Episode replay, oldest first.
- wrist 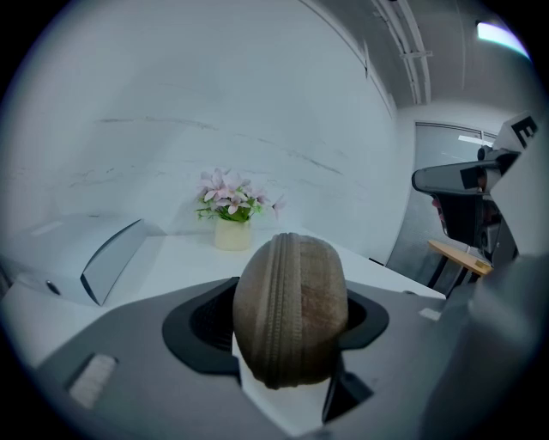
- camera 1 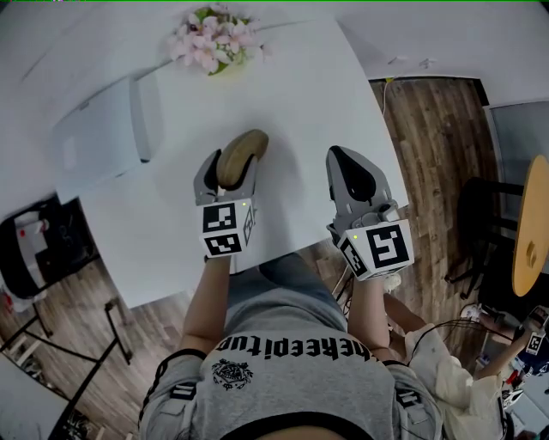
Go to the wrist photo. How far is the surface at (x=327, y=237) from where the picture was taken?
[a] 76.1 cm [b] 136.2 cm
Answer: a
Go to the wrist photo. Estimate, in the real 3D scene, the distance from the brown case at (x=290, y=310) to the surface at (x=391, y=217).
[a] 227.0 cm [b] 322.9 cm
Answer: a
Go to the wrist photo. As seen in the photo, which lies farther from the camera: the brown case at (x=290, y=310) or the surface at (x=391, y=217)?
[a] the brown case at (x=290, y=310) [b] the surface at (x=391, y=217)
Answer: b
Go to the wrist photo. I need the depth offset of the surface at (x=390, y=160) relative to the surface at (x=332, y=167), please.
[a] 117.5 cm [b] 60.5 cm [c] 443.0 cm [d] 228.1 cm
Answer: b
